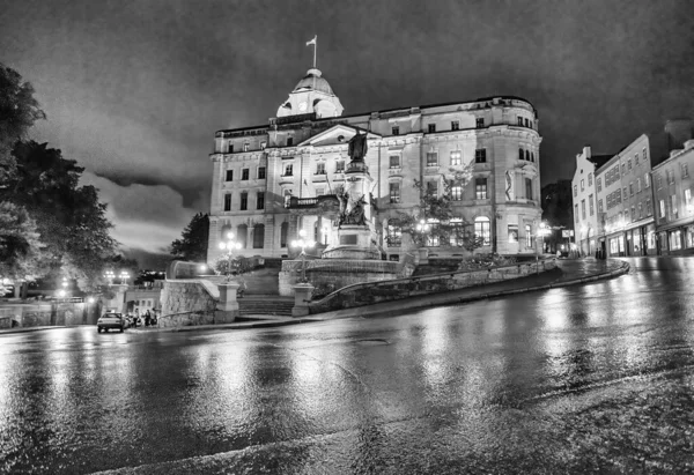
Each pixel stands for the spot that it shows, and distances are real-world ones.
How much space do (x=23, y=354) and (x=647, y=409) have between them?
12.6m

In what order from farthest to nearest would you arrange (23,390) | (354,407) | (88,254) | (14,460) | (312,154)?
(312,154) > (88,254) > (23,390) > (354,407) > (14,460)

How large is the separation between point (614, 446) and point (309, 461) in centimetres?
235

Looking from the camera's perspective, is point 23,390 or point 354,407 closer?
point 354,407

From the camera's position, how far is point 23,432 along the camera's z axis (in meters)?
3.94

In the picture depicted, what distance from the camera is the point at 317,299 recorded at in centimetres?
2344

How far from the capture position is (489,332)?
9516 millimetres

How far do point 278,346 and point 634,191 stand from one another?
51.1 metres

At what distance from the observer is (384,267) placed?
29000mm

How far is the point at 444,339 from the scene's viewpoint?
29.7ft

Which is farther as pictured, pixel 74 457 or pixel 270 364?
pixel 270 364

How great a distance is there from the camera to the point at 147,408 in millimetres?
4676

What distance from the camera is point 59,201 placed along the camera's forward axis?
122ft

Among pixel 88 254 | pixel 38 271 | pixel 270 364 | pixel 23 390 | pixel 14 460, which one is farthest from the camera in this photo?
pixel 88 254

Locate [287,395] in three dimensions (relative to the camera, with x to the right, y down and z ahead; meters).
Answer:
(-0.72, 1.93, 5.04)

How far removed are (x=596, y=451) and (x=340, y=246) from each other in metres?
28.8

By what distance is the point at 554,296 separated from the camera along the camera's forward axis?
16.5 metres

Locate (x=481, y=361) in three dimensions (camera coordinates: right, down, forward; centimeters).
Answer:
(212, 195, 651)

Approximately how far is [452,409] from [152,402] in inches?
137

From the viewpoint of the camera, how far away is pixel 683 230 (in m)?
37.7

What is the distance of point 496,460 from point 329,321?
13047 millimetres

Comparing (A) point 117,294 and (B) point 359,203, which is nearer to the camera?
(B) point 359,203

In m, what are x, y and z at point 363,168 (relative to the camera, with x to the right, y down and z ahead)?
(1.36, -5.65, 33.66)
